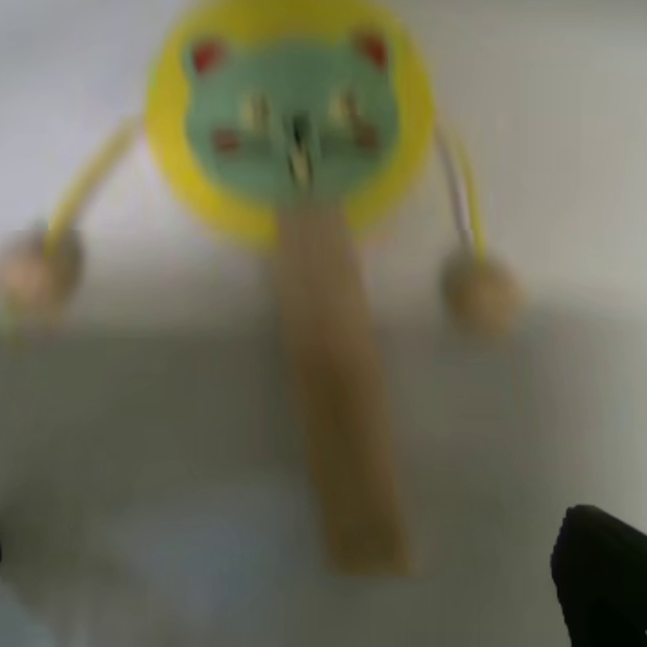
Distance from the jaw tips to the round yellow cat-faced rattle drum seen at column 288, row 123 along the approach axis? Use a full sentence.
Along the gripper's pointing direction, the round yellow cat-faced rattle drum seen at column 288, row 123 lies ahead of the fingertips by 1.7in.
